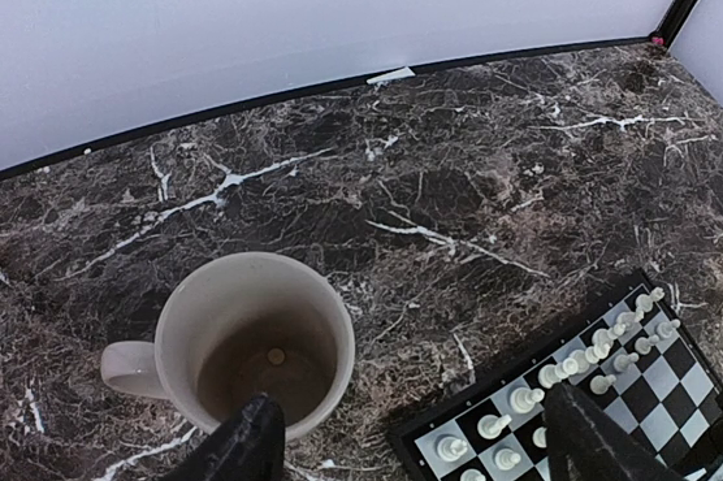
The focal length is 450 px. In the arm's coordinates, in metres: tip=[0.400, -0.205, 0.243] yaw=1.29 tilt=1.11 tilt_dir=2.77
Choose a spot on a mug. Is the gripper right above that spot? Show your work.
Mug: at (255, 323)
Spot straight below the gripper: (356, 461)
Offset right in the image ≈ -0.070 m
Offset up in the image ≈ 0.078 m
Image right, in the arm's axes = (cos(yaw), sin(yaw)) = (cos(1.29), sin(1.29)) = (0.277, 0.961)
Image up, in the arm's axes = (-sin(yaw), cos(yaw)) = (-0.961, 0.277)
Move = offset right × image right + offset up × image up = -0.070 × (0.277, 0.961) + 0.078 × (-0.961, 0.277) = (-0.094, -0.046) m
New position = tip + move = (0.400, -0.205) + (-0.094, -0.046) = (0.306, -0.251) m
Length of the move = √((-0.094)² + (-0.046)²) = 0.105 m
Lined up (within 0.02 m)? 0.105 ≥ 0.02, so no
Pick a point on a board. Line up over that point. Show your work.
Board: at (663, 401)
Spot straight below the gripper: (356, 461)
Offset right in the image ≈ 0.254 m
Offset up in the image ≈ 0.028 m
Image right, in the arm's axes = (cos(yaw), sin(yaw)) = (cos(1.29), sin(1.29)) = (0.277, 0.961)
Image up, in the arm's axes = (-sin(yaw), cos(yaw)) = (-0.961, 0.277)
Move = offset right × image right + offset up × image up = 0.254 × (0.277, 0.961) + 0.028 × (-0.961, 0.277) = (0.043, 0.252) m
New position = tip + move = (0.400, -0.205) + (0.043, 0.252) = (0.443, 0.047) m
Length of the move = √(0.043² + 0.252²) = 0.256 m
Already lined up (within 0.02 m)? 0.256 ≥ 0.02, so no
